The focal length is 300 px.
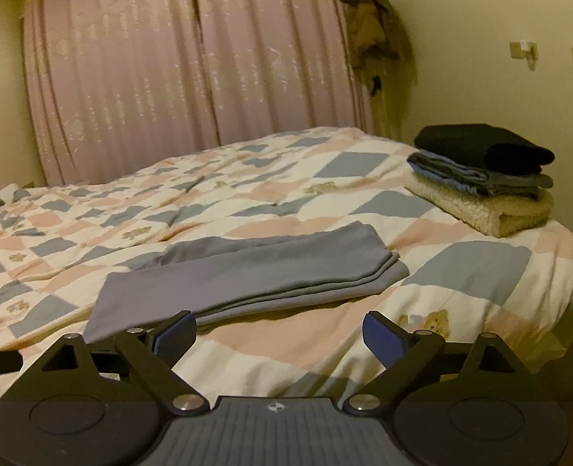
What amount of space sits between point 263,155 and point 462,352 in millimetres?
1236

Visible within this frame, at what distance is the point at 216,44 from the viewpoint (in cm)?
176.5

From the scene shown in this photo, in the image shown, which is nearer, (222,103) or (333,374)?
(333,374)

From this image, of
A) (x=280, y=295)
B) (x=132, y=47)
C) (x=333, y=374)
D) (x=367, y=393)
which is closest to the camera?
(x=367, y=393)

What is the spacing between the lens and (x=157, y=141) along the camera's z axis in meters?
1.975

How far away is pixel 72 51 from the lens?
151.0cm

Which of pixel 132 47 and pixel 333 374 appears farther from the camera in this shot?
pixel 132 47

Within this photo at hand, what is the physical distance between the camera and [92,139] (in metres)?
1.845

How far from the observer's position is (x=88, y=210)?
3.290 ft

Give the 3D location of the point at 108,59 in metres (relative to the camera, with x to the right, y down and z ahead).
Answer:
(-1.284, -1.302, 1.634)

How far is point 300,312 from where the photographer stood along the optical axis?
33.7 centimetres

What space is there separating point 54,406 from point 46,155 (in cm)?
261.2

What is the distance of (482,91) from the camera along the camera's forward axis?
4.287 ft

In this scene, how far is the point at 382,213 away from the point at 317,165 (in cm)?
34.6

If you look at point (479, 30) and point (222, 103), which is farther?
point (222, 103)

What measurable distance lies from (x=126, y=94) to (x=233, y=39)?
0.861m

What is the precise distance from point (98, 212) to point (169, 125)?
1219mm

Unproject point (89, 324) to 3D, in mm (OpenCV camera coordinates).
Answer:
(-276, 125, 339)

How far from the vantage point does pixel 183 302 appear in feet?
1.178

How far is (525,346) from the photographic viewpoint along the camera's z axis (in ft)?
0.911

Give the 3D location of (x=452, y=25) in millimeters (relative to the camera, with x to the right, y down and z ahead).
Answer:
(1022, -1287, 1289)

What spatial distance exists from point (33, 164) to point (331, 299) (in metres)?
2.564

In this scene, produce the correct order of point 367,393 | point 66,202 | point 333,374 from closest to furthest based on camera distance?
point 367,393 → point 333,374 → point 66,202
